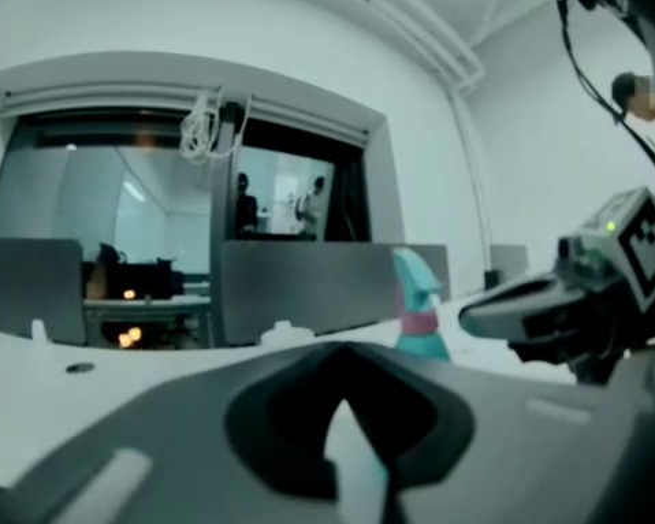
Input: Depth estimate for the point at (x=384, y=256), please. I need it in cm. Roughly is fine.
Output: The depth is 61 cm.
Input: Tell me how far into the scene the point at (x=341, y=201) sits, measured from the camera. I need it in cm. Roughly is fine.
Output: The point at (x=341, y=201) sits about 125 cm away.
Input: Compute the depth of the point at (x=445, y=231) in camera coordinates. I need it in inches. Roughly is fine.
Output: 44 in or so.
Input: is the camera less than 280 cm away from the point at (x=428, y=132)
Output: yes
